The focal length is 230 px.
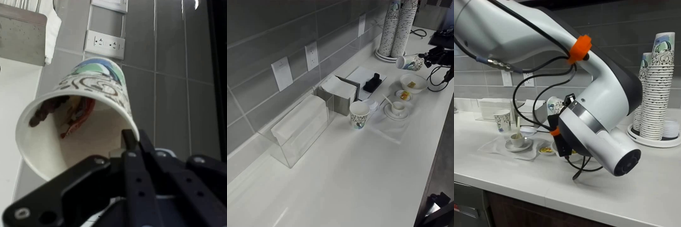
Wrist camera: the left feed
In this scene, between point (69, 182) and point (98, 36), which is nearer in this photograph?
point (69, 182)

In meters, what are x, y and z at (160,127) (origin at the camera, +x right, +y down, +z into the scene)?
(0.122, 0.035, 0.622)

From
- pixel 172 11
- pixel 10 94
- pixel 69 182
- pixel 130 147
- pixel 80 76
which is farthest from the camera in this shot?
pixel 172 11

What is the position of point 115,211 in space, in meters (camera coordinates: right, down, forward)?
(0.001, 0.037, 0.089)

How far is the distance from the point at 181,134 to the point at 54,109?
496mm

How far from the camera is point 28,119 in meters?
0.161

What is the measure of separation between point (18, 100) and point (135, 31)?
0.401 meters

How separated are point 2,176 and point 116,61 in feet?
1.339

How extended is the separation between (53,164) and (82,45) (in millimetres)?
503

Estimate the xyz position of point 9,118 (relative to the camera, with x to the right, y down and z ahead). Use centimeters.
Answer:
(-23.4, 1.2, 50.4)

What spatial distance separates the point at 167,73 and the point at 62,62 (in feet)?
0.993

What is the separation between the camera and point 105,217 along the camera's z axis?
0.284 feet

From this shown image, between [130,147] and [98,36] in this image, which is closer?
[130,147]

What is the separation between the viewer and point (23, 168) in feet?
1.588

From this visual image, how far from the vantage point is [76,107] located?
21.6 centimetres

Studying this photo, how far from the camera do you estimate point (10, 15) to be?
39.2cm

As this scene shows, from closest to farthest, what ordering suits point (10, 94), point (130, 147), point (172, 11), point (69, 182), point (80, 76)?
point (69, 182) → point (130, 147) → point (80, 76) → point (10, 94) → point (172, 11)

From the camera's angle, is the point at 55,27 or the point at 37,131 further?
the point at 55,27

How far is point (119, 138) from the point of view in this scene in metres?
0.204

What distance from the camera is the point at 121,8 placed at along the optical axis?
71.4 cm

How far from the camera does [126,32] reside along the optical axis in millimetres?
690

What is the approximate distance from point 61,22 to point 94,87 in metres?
0.551

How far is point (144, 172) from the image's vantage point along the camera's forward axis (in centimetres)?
10.5
